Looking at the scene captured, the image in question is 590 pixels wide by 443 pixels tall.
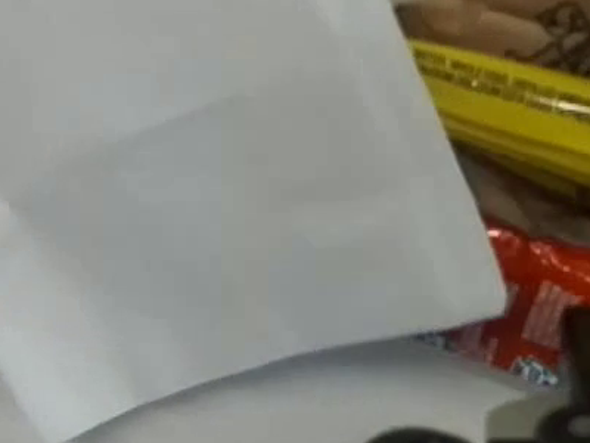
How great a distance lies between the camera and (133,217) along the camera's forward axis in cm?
21.9

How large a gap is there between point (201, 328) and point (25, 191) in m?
0.043

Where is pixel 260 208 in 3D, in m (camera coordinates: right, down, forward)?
(-0.006, -0.002, 0.206)

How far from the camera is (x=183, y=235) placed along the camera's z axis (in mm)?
217

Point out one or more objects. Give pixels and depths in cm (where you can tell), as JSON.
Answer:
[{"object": "red packet", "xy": [556, 297]}, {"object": "yellow stick packet", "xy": [556, 111], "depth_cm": 17.7}]

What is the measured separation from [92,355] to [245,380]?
3.2 centimetres

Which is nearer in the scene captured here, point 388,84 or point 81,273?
point 388,84

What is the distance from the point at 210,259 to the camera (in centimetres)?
21.6

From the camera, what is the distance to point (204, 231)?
21.4 centimetres

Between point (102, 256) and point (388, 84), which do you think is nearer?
point (388, 84)

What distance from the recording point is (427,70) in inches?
7.27

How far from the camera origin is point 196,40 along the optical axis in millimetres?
200

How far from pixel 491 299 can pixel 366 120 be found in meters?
0.040

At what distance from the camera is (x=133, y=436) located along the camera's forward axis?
0.804 feet

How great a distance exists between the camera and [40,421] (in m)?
0.249

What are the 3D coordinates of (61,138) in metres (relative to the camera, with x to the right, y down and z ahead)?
(-0.044, -0.016, 0.218)

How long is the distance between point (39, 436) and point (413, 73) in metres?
0.125
